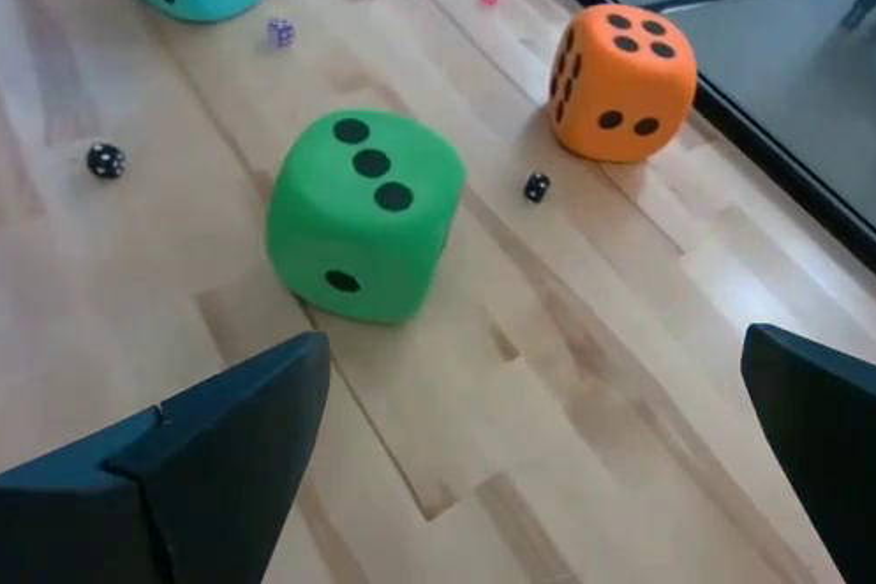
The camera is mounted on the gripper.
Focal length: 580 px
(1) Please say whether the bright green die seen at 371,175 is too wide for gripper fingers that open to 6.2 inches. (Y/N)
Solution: N
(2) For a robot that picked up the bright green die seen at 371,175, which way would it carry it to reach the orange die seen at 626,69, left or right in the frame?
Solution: right
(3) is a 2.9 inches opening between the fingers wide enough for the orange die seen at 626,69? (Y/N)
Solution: N
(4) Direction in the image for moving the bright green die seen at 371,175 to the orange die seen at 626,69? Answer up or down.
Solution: up
